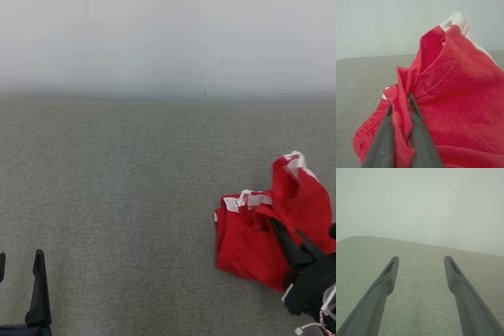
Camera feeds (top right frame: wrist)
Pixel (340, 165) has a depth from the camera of 0.172 metres.
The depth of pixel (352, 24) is 0.595 metres.
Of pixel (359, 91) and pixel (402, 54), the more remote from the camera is pixel (402, 54).
